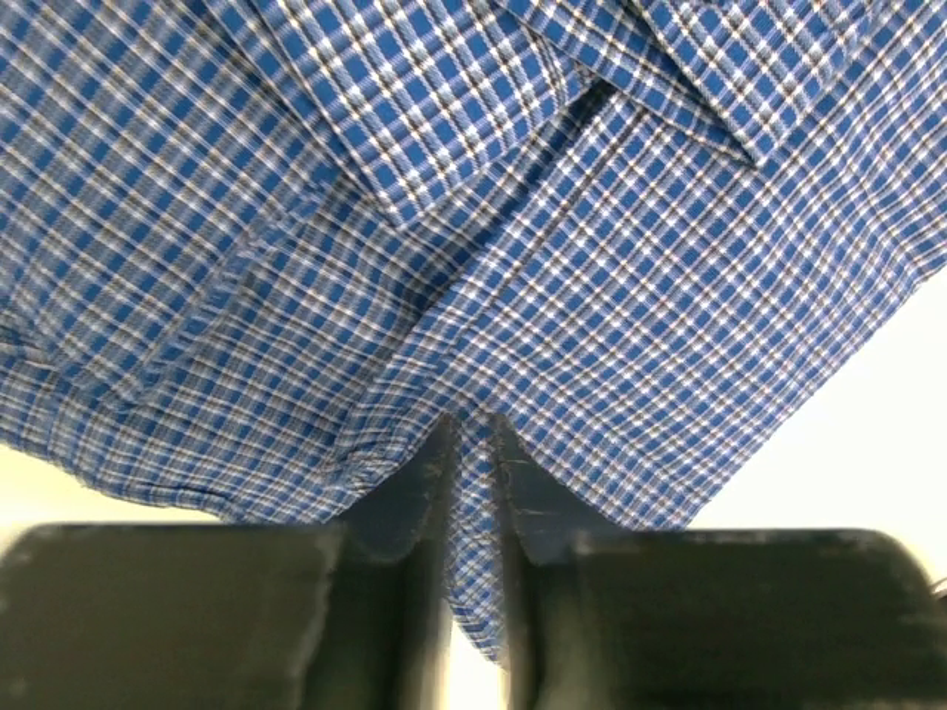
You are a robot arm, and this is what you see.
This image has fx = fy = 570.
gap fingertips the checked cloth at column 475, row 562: 0.066 metres
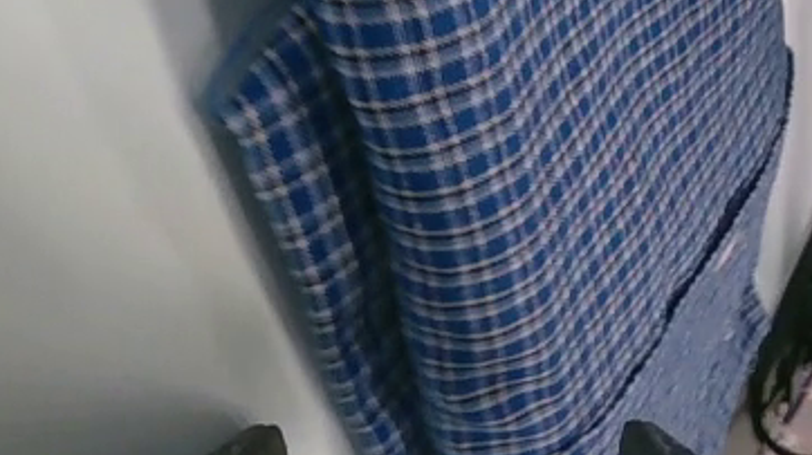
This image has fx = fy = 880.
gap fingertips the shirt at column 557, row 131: 0.054 metres
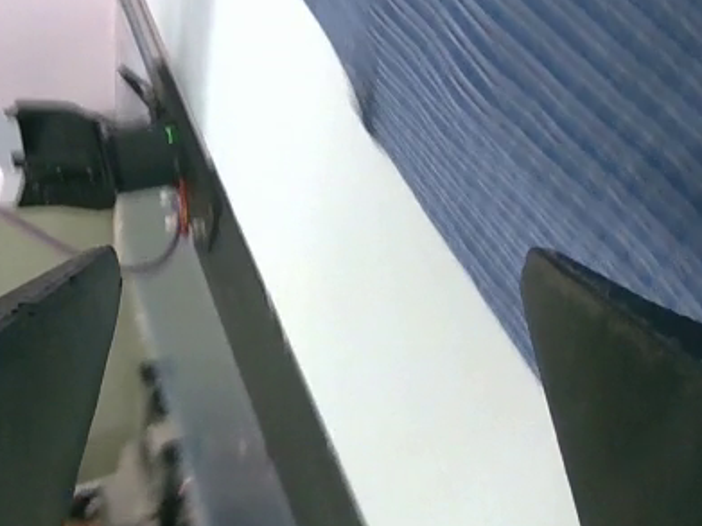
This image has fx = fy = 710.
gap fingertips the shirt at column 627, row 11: 0.100 metres
